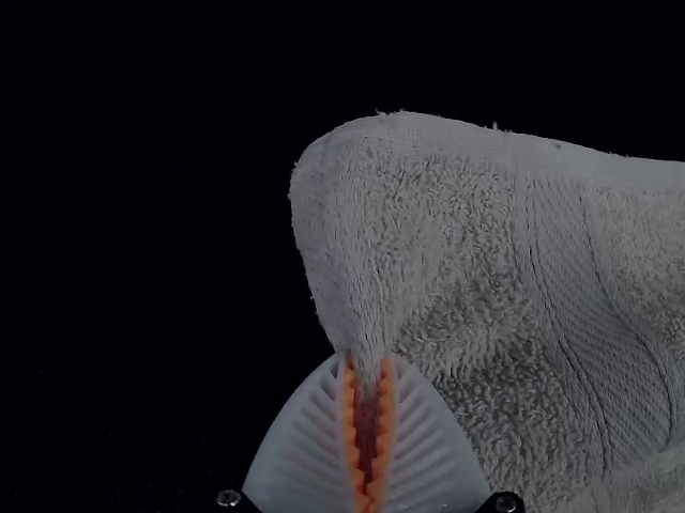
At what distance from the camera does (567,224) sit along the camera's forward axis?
160 millimetres

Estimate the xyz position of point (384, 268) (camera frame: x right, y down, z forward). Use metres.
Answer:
(0.003, 0.000, 0.146)

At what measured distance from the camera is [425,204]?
5.99 inches

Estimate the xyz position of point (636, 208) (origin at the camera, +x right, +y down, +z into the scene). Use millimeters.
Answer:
(80, -18, 163)

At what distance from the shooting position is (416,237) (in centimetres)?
15.0

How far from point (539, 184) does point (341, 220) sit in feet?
0.19

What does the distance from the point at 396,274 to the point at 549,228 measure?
4.7 cm

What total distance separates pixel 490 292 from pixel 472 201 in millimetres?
25

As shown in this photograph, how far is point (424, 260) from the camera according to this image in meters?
0.15

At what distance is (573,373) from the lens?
151 mm

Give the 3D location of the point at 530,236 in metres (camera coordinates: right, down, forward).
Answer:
(0.043, -0.008, 0.157)

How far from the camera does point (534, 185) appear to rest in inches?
6.32

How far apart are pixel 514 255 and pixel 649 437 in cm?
6.9

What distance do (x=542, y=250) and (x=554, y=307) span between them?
0.63 inches

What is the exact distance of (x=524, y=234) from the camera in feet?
0.52

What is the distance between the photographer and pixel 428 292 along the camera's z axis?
0.15 m

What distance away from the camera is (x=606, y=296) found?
6.19 inches
